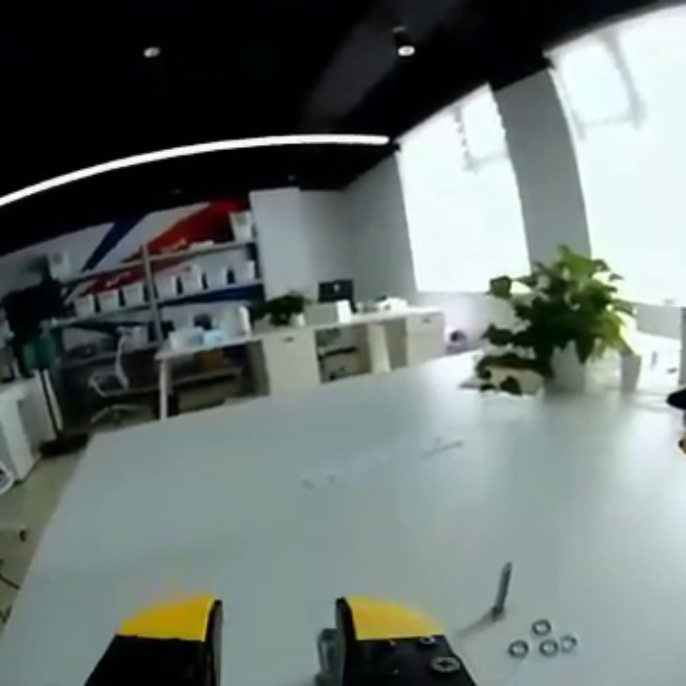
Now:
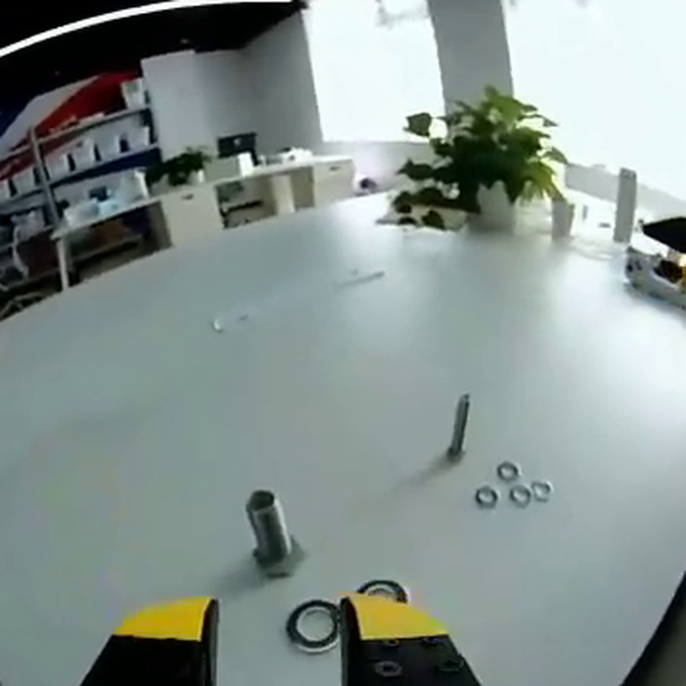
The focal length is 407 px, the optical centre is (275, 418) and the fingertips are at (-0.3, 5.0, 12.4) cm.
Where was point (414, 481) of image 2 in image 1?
[459, 633]
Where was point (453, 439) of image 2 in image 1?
[496, 600]
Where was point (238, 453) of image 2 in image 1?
[311, 596]
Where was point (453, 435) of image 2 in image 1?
[496, 597]
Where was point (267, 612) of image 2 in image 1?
out of view
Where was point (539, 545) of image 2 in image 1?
out of view
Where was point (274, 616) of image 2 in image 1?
out of view
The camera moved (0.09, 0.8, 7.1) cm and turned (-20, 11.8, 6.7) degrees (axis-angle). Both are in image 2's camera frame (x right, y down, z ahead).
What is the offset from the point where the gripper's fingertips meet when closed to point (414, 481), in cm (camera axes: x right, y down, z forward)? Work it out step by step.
In image 1: (459, 633)
Lens distortion: too large to triangulate
Depth ≈ 30.5 cm
Right of the camera ≈ 11.0 cm
Down from the camera ≈ 5.0 cm
Offset = (right, down, depth) − fingertips = (11.0, 5.0, 30.5) − (-0.3, 5.0, 12.4) = (11.3, 0.0, 18.1) cm
Would the fingertips close on that exact spot? no
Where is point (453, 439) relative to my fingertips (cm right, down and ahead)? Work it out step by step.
In image 1: (496, 600)
Lens distortion: too large to triangulate
Depth ≈ 30.5 cm
Right of the camera ≈ 14.3 cm
Down from the camera ≈ 1.7 cm
Offset = (right, down, depth) − fingertips = (14.3, 1.7, 30.5) − (-0.3, 5.0, 12.4) = (14.6, -3.3, 18.1) cm
Would the fingertips close on that exact spot? no
